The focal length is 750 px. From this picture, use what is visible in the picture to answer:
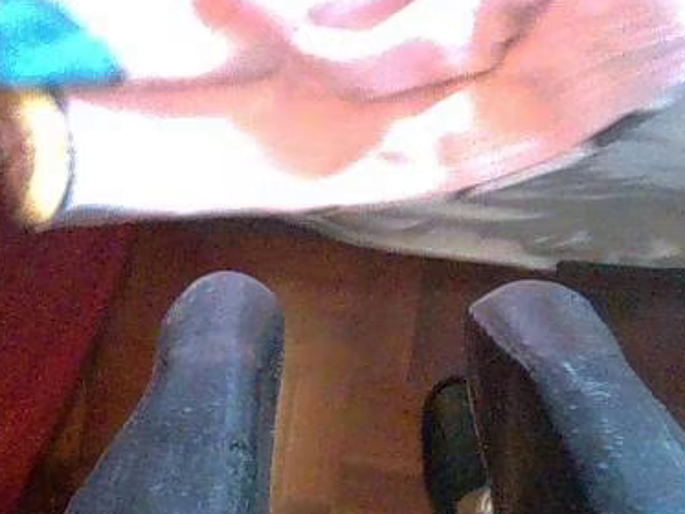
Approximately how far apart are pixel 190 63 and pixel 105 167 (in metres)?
0.050

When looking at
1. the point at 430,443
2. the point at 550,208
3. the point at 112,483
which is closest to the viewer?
the point at 112,483

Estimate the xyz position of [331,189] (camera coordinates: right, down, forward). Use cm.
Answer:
(-0.5, -2.6, 29.1)

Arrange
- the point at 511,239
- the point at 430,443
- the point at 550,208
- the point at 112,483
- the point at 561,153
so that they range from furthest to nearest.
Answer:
the point at 430,443, the point at 511,239, the point at 550,208, the point at 561,153, the point at 112,483

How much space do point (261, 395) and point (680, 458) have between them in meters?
0.039

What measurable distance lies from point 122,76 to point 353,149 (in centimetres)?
9.1

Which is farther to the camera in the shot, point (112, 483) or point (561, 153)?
point (561, 153)

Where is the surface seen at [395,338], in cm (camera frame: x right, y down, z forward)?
(4.7, 7.5, 68.2)

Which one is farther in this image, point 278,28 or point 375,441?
point 375,441

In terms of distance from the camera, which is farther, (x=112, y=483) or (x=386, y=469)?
(x=386, y=469)

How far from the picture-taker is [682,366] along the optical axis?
65.9cm

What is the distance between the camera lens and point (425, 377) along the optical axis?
67.7 cm

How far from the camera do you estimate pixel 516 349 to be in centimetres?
8.3

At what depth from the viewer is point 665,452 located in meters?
0.063

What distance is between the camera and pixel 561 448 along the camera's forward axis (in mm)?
68

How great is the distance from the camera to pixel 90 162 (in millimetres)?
274

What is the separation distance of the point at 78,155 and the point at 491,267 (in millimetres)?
467

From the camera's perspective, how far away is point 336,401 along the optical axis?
2.237ft

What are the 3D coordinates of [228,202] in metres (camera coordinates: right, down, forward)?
(-0.046, -0.022, 0.294)

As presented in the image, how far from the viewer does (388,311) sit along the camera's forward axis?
68.5 cm

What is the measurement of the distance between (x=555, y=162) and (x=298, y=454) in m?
0.484

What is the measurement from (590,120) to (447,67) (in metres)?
0.056

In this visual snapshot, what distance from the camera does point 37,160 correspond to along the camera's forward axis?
266 mm
